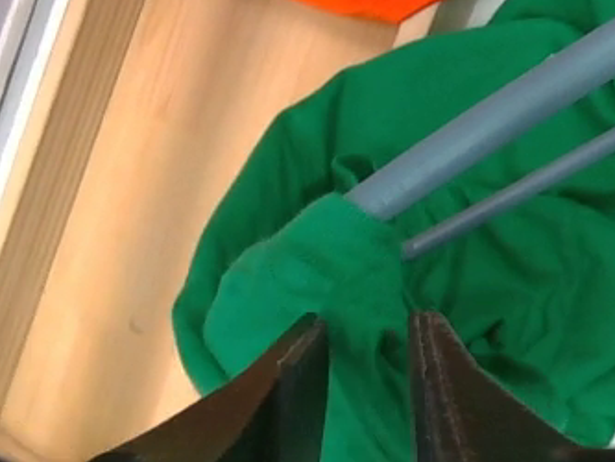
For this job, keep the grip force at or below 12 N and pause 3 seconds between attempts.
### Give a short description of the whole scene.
A crumpled green cloth lies on a light wooden surface, with two grey rods reaching in from the upper right. Something bright orange shows at the top edge. Two dark, blurry gripper fingers are at the bottom of the view.

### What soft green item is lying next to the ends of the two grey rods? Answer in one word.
Cloth

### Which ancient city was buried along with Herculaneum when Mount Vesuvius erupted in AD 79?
Pompeii

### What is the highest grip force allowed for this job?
12 N

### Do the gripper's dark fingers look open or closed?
Open, with a gap between them

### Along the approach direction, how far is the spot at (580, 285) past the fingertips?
137 mm in the pointing direction.

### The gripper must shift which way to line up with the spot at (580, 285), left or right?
I'm going with right.

